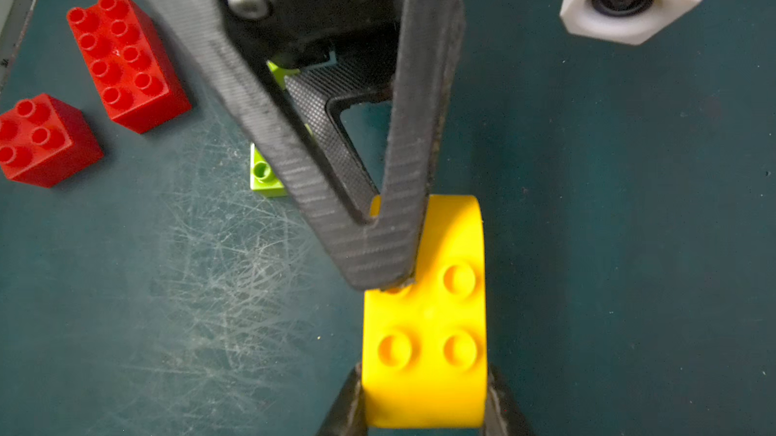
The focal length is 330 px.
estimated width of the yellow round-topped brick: 3 centimetres
